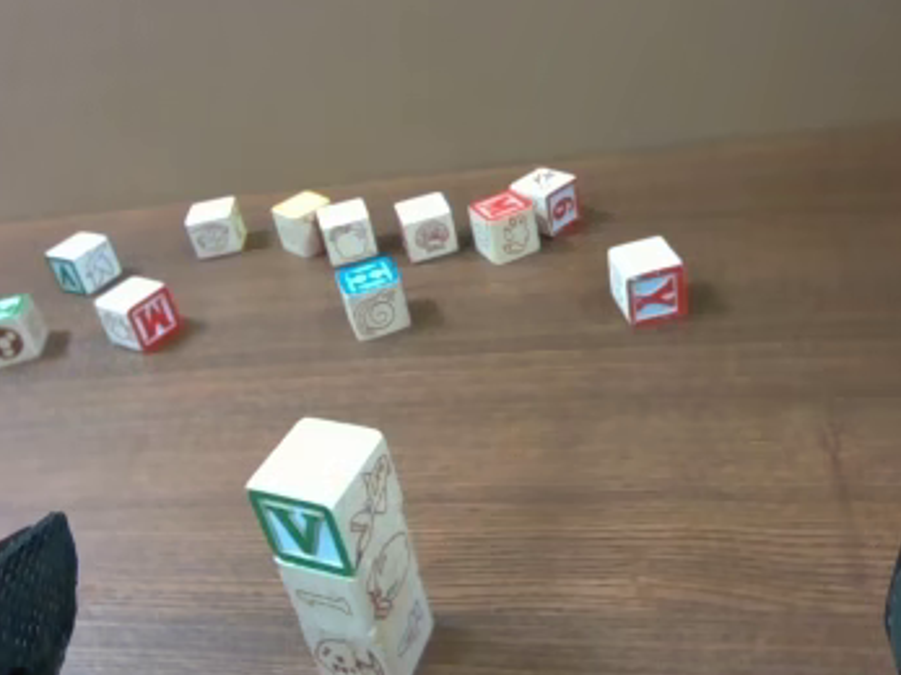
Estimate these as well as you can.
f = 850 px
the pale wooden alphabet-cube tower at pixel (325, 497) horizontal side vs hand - left
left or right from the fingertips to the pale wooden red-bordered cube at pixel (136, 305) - left
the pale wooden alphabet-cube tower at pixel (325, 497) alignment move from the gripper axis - 4.3 cm to the left and 8.2 cm down
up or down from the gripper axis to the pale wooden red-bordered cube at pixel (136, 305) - down
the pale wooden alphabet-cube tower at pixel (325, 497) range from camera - 22.7 cm
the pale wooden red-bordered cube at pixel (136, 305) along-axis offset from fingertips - 34.6 cm
